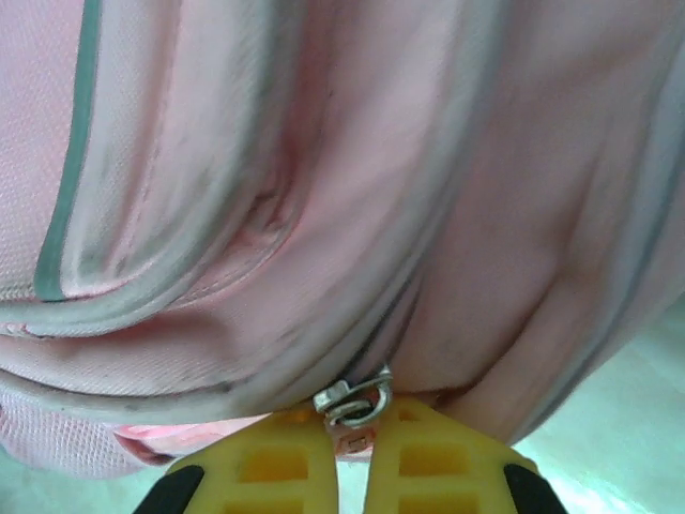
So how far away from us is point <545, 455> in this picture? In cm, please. 14.1 cm
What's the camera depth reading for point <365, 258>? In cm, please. 7.6 cm
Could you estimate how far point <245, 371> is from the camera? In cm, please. 7.7 cm
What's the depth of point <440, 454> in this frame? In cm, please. 7.0 cm
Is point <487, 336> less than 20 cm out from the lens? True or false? True
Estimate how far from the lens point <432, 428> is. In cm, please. 7.5 cm
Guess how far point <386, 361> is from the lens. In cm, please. 8.5 cm
